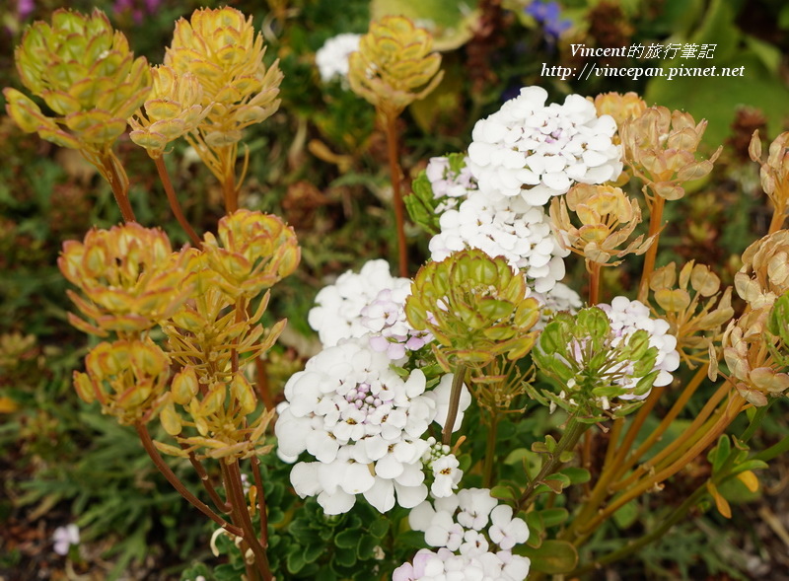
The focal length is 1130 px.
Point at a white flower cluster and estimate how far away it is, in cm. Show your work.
Location: (358, 429)
Edges: (328, 348), (386, 510)
Span in pixels = sqrt((386 - 328)^2 + (510 - 348)^2) = 172 px
True span ≈ 4.0 cm
Distance from the camera = focal length * true span / span in pixels = 1130 * 4.0 / 172 = 26.3 cm
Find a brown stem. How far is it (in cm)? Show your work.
Location: (396, 189)
Edges: (391, 112), (404, 276)
Span in pixels = sqrt((404 - 391)^2 + (276 - 112)^2) = 165 px
True span ≈ 5.0 cm
Distance from the camera = focal length * true span / span in pixels = 1130 * 5.0 / 165 = 34.2 cm
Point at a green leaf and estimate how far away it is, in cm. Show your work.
Location: (550, 556)
Edges: (513, 552), (577, 559)
Span in pixels = sqrt((577 - 513)^2 + (559 - 552)^2) = 64 px
True span ≈ 1.7 cm
Distance from the camera = focal length * true span / span in pixels = 1130 * 1.7 / 64 = 30.0 cm
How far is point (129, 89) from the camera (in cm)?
22.9
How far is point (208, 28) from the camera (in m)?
0.276
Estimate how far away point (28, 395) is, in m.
0.450
